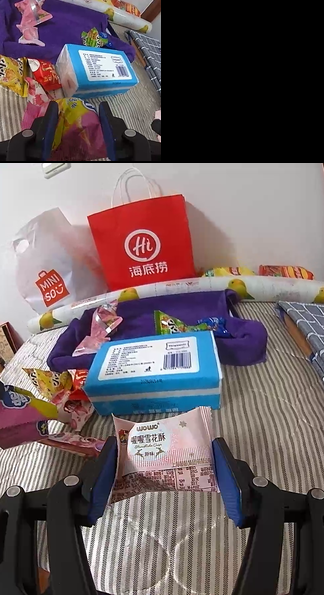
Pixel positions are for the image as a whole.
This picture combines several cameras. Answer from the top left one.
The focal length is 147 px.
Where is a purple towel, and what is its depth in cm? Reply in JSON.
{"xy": [61, 26], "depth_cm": 38.5}
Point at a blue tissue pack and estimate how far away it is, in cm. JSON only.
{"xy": [100, 69], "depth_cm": 26.1}
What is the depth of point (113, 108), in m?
0.30
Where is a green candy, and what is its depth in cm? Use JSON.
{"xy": [93, 38], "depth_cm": 33.5}
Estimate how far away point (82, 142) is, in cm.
10.5
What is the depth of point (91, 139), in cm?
10.5
